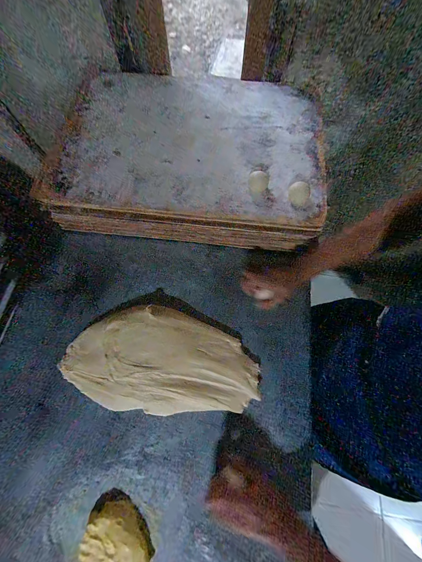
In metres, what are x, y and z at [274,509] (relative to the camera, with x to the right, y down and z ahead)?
(0.096, 0.349, 0.341)

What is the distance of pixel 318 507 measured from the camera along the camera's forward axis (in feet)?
1.121

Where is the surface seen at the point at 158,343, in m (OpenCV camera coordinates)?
(-0.100, 0.118, 0.423)

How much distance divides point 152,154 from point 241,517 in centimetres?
68.7

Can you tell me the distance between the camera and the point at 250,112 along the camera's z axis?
1.832 ft

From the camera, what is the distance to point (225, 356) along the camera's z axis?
1.414 ft

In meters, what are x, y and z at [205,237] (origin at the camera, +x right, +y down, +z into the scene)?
(-0.013, -0.101, 0.520)

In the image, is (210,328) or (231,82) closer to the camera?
(210,328)

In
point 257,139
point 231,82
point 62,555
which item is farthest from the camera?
point 231,82

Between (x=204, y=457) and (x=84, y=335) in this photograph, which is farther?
(x=84, y=335)

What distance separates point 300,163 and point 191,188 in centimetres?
24.8

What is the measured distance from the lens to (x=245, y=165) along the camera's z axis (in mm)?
500

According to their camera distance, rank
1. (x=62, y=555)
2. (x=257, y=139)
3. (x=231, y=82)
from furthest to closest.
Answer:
(x=231, y=82)
(x=257, y=139)
(x=62, y=555)

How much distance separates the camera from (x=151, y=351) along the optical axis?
419 mm

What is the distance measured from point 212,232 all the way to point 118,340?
0.297 m

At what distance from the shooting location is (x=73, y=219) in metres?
0.518

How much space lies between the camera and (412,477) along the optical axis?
0.332 meters

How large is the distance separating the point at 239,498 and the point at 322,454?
15.5 cm

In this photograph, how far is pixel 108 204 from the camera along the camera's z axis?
1.561 feet

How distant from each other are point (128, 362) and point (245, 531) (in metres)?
0.309

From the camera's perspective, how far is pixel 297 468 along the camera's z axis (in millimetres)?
377

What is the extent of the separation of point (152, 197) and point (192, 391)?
38.8 cm
